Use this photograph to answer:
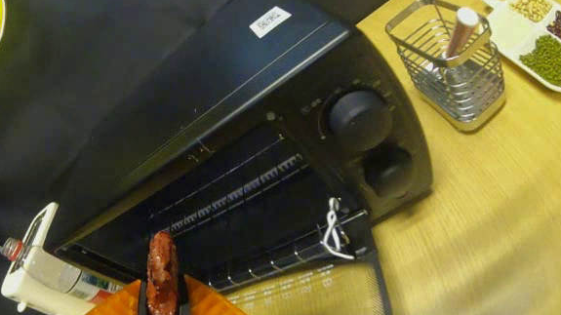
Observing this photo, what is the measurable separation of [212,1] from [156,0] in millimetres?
84

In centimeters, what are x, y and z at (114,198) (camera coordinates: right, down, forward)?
(-11.1, 3.3, 19.0)

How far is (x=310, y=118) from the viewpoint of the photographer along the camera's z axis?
178mm

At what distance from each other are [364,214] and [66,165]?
602 mm

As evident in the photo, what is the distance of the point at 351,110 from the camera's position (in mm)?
171

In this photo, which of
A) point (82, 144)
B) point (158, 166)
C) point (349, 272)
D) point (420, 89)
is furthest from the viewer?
point (82, 144)

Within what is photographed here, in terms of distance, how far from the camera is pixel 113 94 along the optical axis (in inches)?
18.92

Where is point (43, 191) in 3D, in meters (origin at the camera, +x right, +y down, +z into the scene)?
(-0.540, 0.098, 0.571)

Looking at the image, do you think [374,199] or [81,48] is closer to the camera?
[374,199]

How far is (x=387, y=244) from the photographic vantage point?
0.26m

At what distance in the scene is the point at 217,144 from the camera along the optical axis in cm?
17.6

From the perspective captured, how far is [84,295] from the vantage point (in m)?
0.29

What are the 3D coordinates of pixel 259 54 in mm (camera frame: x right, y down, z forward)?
(-10, -75, 194)

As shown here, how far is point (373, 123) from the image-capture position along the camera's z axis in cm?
18.0

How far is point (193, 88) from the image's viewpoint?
0.23m

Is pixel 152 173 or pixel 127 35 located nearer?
pixel 152 173

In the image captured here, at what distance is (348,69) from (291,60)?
32 millimetres

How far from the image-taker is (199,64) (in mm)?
256

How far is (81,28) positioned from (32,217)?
1.909 feet

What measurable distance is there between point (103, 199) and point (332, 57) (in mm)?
186

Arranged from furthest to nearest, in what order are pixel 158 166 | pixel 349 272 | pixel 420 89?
pixel 420 89, pixel 349 272, pixel 158 166

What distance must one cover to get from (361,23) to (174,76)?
0.37 m

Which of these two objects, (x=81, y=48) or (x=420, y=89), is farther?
(x=81, y=48)
